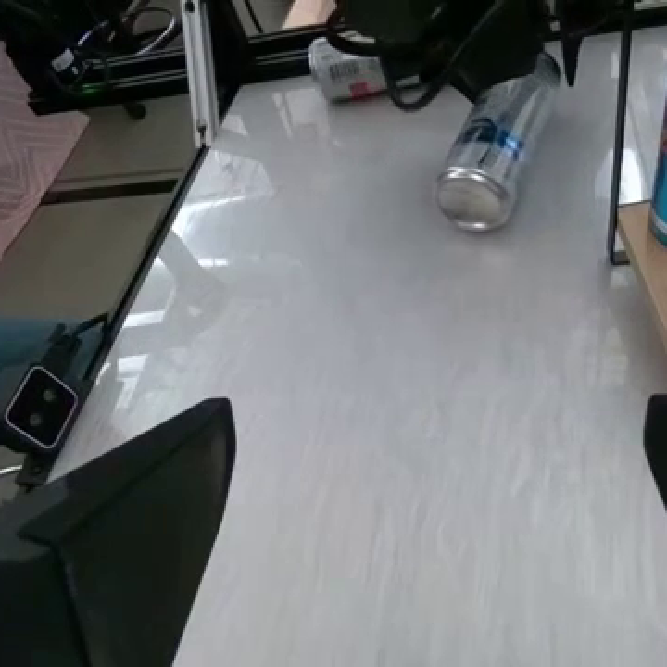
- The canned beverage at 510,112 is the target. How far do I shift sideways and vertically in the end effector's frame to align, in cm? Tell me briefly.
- It's 8.3 centimeters right and 5.3 centimeters up.
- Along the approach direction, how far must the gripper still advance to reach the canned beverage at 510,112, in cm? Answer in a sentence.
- Along the gripper's pointing direction, the canned beverage at 510,112 lies ahead of the fingertips by 38.2 centimeters.
